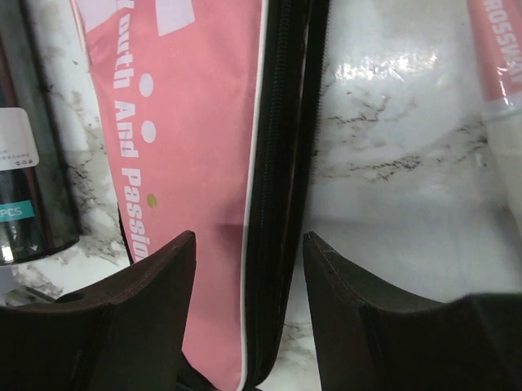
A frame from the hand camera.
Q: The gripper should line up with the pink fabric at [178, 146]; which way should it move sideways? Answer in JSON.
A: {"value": "left"}
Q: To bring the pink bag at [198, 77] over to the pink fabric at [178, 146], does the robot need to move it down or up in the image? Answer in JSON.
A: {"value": "down"}
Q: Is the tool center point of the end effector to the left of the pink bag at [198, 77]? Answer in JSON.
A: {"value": false}
